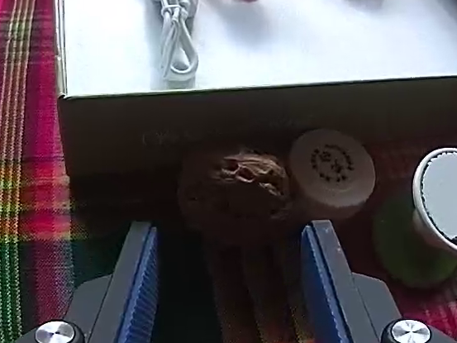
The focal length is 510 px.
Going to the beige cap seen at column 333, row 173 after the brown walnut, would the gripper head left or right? Right
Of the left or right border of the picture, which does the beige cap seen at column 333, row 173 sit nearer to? Right
